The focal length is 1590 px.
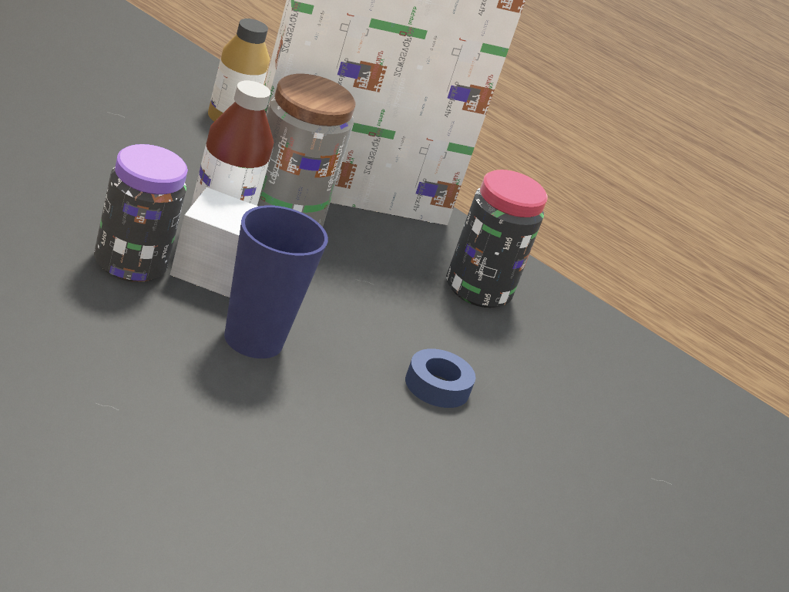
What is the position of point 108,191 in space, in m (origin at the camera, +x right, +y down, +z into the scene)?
(-0.243, -0.089, 1.354)

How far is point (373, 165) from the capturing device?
157.2 centimetres

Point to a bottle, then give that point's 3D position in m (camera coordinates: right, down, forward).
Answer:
(240,64), at (-0.158, -0.236, 1.624)

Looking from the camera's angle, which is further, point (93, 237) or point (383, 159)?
point (383, 159)

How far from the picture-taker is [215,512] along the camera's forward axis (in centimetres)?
117.2

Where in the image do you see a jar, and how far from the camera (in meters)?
[141, 213], 1.340 meters

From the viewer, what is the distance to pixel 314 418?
1297mm

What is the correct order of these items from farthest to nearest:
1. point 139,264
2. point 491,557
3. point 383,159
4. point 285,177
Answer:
point 383,159, point 285,177, point 139,264, point 491,557

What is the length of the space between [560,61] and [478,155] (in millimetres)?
701

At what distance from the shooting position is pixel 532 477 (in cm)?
131.3

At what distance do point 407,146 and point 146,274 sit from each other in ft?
1.051

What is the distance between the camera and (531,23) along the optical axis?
4.344 metres

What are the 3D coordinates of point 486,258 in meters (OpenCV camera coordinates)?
(0.085, -0.035, 1.476)

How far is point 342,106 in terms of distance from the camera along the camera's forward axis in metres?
1.450

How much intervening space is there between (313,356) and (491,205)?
0.741ft

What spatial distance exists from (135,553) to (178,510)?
0.058 m

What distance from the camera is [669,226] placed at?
357.2cm

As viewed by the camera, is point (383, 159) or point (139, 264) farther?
point (383, 159)

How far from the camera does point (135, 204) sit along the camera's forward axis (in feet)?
4.383
